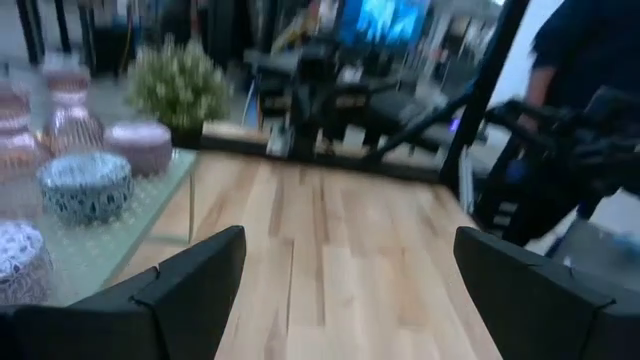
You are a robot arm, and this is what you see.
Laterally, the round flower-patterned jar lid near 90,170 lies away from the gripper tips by 18.6cm to the left.
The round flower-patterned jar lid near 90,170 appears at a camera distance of 24.2cm.
